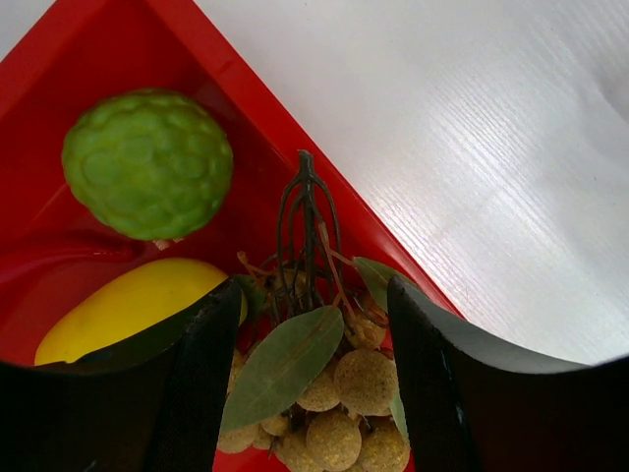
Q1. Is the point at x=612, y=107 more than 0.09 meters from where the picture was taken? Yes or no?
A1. yes

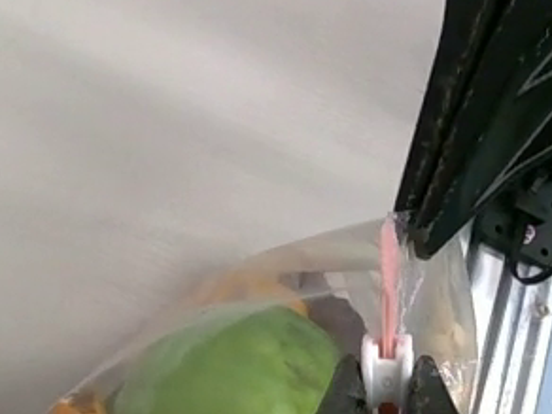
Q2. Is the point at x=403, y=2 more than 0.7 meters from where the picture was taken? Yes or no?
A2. no

